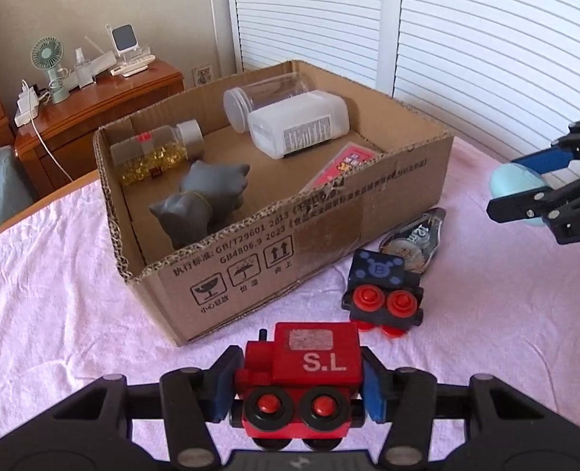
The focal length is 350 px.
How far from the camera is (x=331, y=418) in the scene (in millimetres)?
104

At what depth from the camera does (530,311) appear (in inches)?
8.72

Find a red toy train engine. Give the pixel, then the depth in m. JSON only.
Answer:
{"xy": [303, 378], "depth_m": 0.116}

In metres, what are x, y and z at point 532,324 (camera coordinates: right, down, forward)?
(0.183, 0.062, 0.213)

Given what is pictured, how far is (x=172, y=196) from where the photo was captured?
232 millimetres

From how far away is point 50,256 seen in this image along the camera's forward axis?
29.6cm

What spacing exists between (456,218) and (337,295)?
0.463 feet

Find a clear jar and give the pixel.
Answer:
[266,96]

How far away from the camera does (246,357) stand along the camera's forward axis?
0.128 metres

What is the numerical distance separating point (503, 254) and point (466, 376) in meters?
0.123

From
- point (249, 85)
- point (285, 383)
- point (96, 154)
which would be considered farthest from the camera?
point (249, 85)

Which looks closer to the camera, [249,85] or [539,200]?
[539,200]

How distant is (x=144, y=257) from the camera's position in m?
0.263

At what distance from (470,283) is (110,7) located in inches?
49.95

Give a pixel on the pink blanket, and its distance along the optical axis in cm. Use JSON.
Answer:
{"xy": [66, 283], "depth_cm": 27.0}

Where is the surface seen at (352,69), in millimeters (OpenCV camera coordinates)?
(150, -416, 802)

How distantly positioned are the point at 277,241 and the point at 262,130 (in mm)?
160

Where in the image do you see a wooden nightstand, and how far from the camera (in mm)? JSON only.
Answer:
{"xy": [113, 103], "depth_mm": 765}

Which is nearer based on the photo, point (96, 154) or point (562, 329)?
point (562, 329)

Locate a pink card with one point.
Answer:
(345,165)

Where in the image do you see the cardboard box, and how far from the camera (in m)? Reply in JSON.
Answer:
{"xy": [303, 255], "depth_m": 0.235}

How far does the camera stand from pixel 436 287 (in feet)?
0.804

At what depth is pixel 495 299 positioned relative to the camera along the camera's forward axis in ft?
0.765
